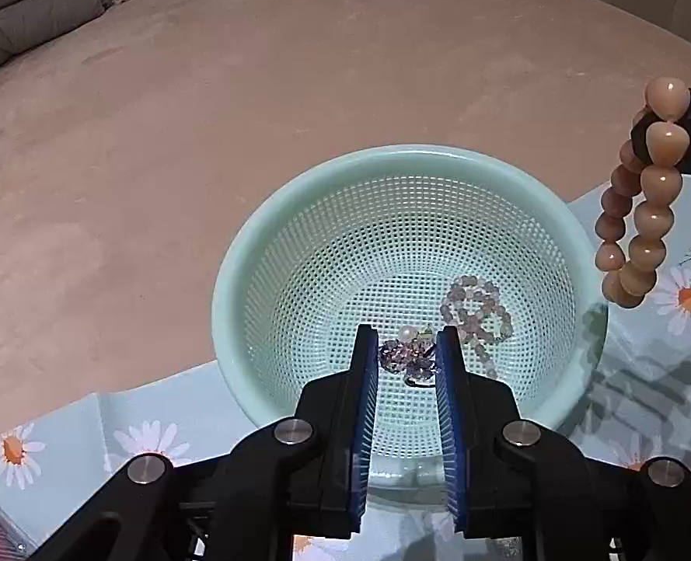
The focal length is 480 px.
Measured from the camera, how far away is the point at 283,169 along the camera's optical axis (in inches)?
16.78

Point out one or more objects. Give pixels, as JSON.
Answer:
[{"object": "mint green mesh basket", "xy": [249, 275]}, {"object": "pale bead bracelet", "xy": [479, 306]}]

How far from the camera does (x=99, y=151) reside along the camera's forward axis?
0.503 m

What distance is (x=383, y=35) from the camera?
0.568 meters

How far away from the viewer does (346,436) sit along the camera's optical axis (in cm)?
8.5

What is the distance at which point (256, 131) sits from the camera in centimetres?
47.1

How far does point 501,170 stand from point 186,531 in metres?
0.265

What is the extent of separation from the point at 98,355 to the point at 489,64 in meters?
0.496

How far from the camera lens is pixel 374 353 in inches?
4.51

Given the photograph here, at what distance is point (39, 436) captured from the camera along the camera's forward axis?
284 mm

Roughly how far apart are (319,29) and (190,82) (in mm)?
198

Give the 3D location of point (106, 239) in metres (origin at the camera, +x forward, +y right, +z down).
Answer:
(0.406, -0.224, -0.032)

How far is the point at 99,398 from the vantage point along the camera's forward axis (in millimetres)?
290

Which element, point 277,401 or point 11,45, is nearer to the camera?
point 277,401

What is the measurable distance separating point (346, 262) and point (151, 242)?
17.9 cm

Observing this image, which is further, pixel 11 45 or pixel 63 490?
pixel 11 45

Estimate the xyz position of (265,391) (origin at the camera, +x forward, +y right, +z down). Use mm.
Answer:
(227, -39, 54)

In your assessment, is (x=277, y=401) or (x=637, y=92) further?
(x=637, y=92)
